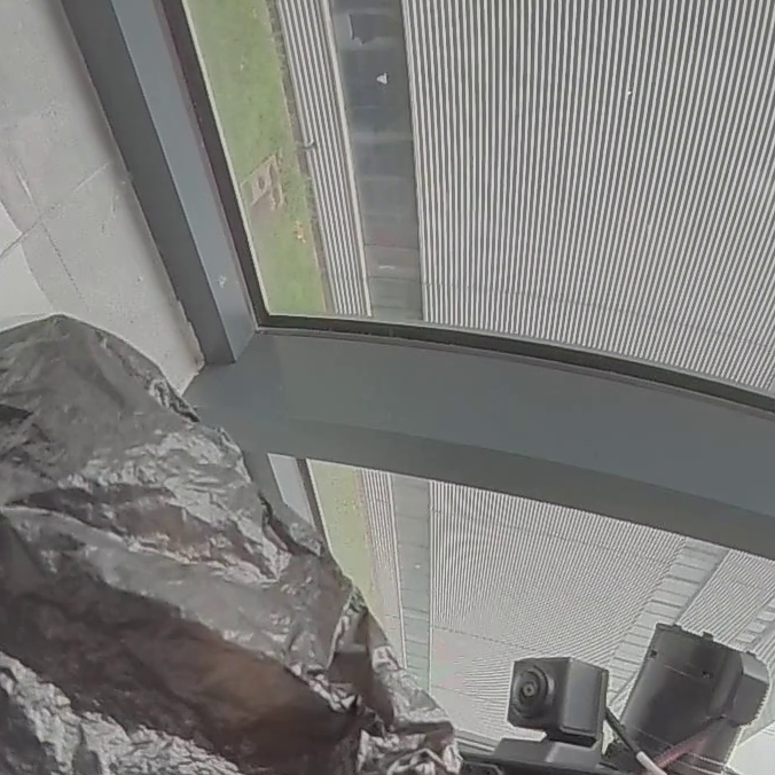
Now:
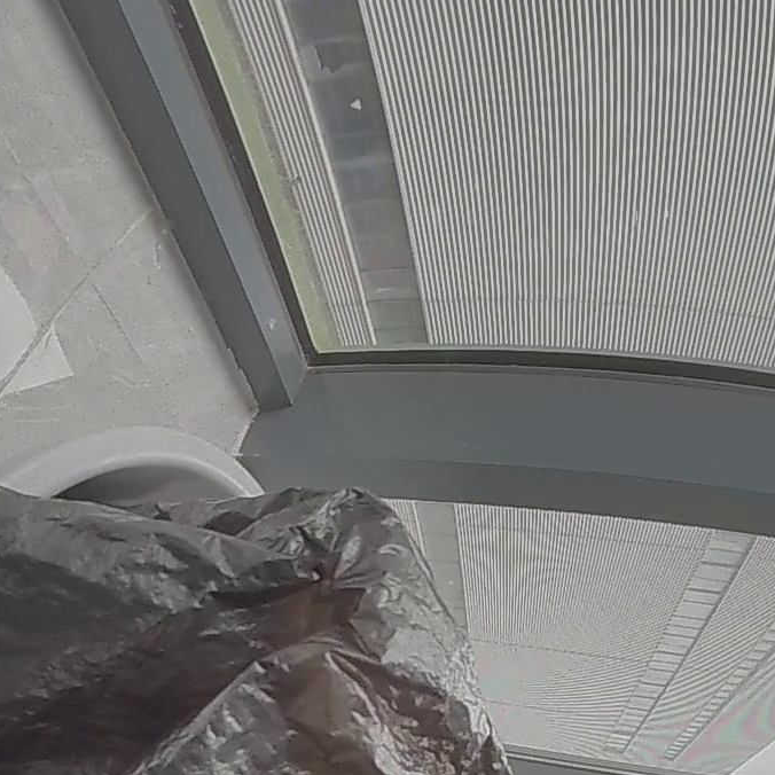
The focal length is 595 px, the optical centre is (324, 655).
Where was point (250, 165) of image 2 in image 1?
[218, 128]
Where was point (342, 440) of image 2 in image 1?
[280, 400]
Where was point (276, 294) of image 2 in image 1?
[234, 254]
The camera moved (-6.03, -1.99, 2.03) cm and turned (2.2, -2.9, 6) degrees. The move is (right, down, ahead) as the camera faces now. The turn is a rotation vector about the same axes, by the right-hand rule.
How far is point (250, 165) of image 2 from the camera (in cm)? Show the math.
In image 1: (218, 128)
Lens distortion: too large to triangulate
Estimated depth ≈ 43.9 cm
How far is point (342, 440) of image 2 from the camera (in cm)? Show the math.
In image 1: (280, 400)
Lens distortion: too large to triangulate
Estimated depth ≈ 58.4 cm
